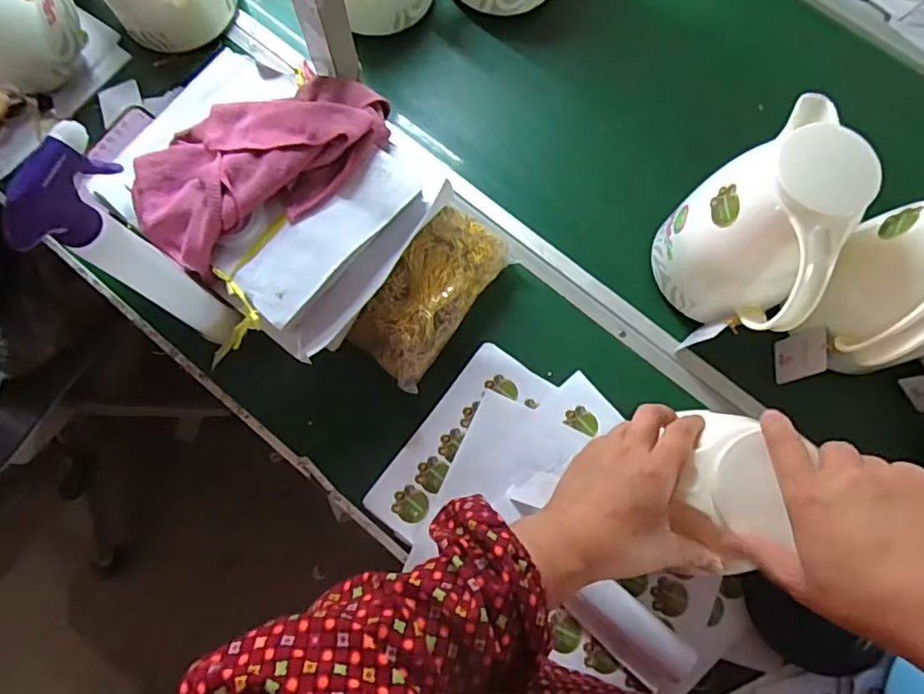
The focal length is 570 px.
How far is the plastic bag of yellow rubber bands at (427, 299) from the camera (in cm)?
58.1
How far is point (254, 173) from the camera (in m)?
0.49
